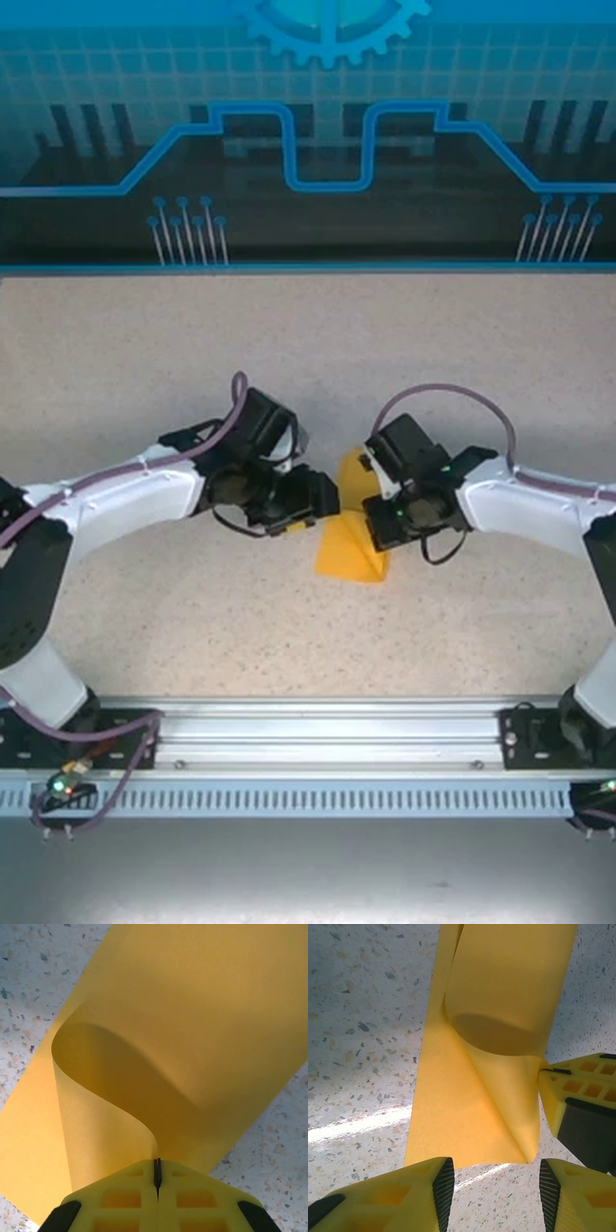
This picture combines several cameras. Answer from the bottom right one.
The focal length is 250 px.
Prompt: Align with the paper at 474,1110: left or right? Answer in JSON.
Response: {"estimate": "left"}

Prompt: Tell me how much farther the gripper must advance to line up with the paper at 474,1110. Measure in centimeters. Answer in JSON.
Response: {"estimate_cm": 7.3}

